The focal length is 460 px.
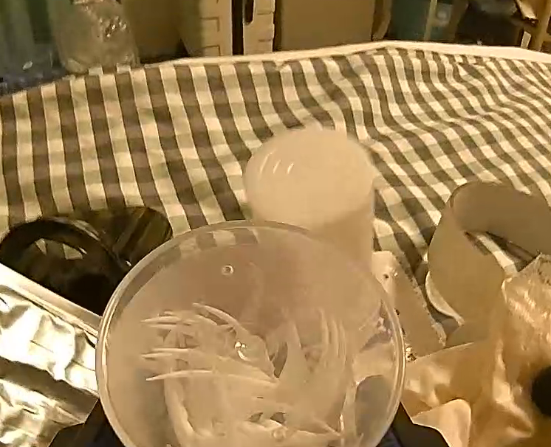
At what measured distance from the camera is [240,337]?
0.313 feet

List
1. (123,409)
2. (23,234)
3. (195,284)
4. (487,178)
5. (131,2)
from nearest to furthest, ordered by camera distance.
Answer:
(123,409) < (195,284) < (23,234) < (487,178) < (131,2)

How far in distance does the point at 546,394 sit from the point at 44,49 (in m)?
1.653

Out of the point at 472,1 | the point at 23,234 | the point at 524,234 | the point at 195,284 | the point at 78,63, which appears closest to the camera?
the point at 195,284

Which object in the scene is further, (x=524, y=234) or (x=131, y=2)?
(x=131, y=2)

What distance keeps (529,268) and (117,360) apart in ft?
0.424

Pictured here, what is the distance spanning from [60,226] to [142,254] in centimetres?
3.5

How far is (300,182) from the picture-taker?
0.106 meters

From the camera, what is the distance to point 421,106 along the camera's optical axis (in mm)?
302

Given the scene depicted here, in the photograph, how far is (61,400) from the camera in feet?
0.365

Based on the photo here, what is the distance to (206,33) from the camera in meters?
1.433

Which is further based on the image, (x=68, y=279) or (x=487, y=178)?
(x=487, y=178)

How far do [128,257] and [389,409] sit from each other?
11.8cm

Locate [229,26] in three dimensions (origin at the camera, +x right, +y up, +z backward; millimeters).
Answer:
(-146, 673, -1440)

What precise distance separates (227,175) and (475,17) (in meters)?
1.681

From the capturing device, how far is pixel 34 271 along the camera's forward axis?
0.154m

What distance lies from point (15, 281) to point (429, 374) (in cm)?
14.0

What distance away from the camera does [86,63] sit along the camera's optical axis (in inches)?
48.11

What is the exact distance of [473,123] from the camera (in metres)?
0.293

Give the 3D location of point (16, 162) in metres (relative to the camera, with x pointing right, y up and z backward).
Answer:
(-0.142, 0.037, -0.223)

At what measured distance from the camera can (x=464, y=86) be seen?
32.7 cm

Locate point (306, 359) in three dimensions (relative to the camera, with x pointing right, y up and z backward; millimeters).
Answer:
(7, -29, -93)

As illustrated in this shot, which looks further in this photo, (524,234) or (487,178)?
(487,178)
